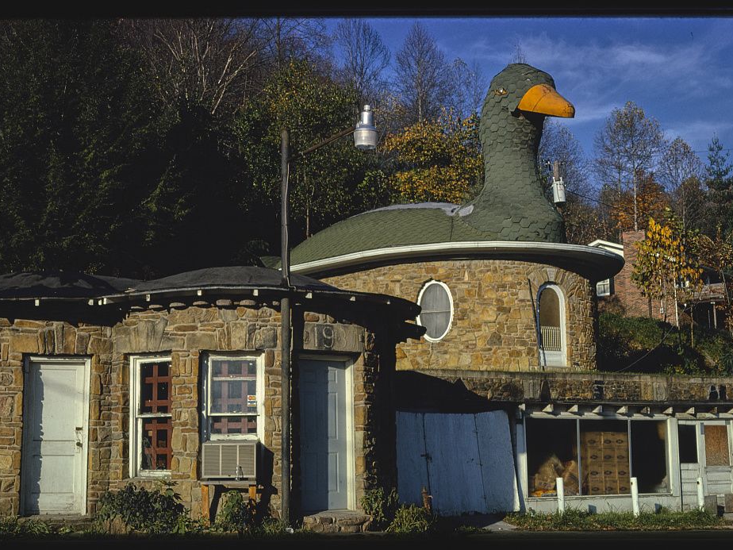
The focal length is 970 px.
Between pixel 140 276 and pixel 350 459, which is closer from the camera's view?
pixel 350 459

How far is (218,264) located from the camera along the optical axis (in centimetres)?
3106

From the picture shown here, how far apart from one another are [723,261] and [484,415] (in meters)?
17.3

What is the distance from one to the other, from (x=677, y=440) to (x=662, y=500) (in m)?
1.38

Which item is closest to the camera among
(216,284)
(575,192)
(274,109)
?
(216,284)

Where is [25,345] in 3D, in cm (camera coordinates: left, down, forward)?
(501, 104, 1427)

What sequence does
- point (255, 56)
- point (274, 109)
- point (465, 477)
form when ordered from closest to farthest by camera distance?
point (465, 477), point (274, 109), point (255, 56)

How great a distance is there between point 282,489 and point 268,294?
2.75 meters

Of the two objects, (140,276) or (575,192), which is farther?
(575,192)

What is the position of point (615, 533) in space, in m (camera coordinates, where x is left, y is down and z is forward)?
(-4.35, 4.53, 16.86)

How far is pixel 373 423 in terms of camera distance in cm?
1491

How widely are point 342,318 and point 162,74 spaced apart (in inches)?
982

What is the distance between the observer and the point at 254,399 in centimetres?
1392

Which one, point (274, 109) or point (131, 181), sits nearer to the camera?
point (131, 181)

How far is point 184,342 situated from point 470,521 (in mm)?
6457

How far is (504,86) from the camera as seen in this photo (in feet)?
80.8

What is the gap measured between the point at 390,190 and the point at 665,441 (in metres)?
19.5

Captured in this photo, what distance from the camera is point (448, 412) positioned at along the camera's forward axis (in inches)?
756

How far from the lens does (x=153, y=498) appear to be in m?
13.5

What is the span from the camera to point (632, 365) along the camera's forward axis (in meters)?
31.3

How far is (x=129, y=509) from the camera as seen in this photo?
13.4 metres

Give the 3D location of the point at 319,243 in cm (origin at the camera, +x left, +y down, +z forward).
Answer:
(128, -86, 2622)

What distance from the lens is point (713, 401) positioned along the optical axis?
20.8 metres
